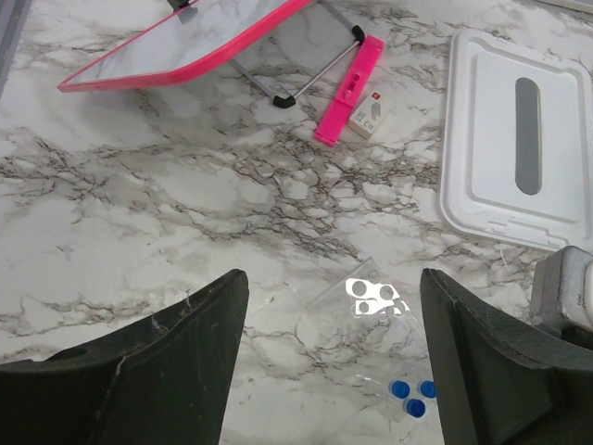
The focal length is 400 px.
Q1. How far away from the viewer does the pink bar near x=347, y=95 sit, in millimetres? A rough figure will do. Don't use digits.
A1. four hundred fifty-seven millimetres

Q2. Along the approach direction, how far is the lid near x=520, y=197 past the fingertips, in millimetres? A rough figure will do. Don't use digits.
A2. two hundred forty-nine millimetres

Q3. I need to center on the lid near x=520, y=197. Shift left or right?
A3. right

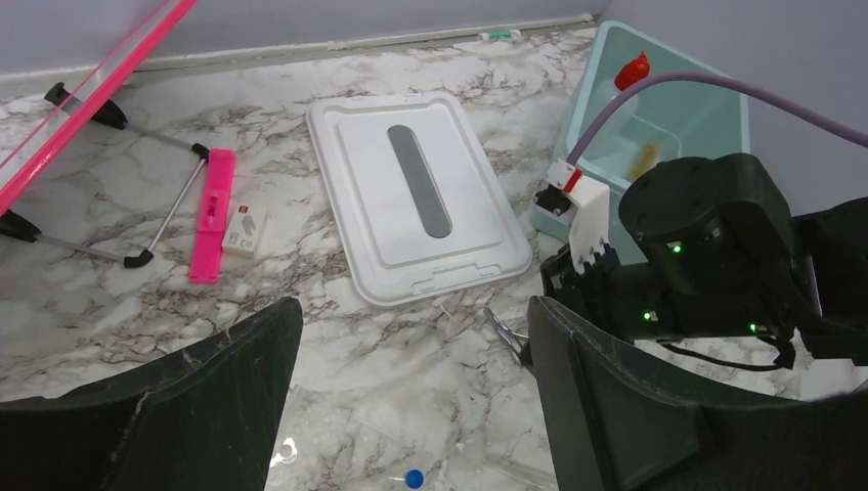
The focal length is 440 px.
Q4. How far away from the viewer does the pink bar near x=221, y=158 sit, in millimetres? A rough figure will do. Don't use digits.
A4. four hundred eighty-six millimetres

Q5. Along the approach direction, how far is the lid near x=432, y=237 past the fingertips, in millimetres? A rough figure will do. Don't use digits.
A5. two hundred fifty-three millimetres

Q6. I need to center on the pink bar near x=221, y=158. Shift left or right?
A6. left

